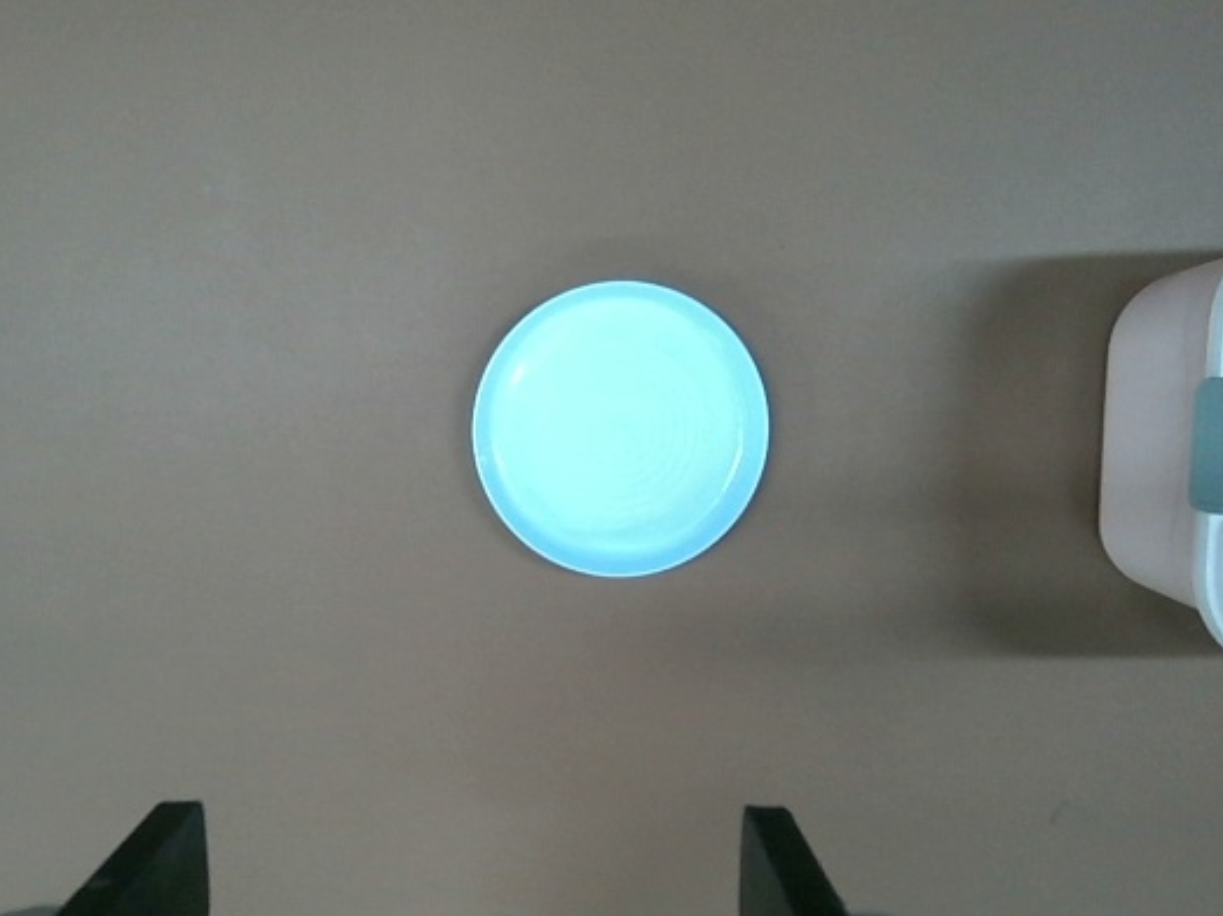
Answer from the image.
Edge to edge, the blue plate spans 7 in.
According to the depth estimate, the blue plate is 23 in from the camera.
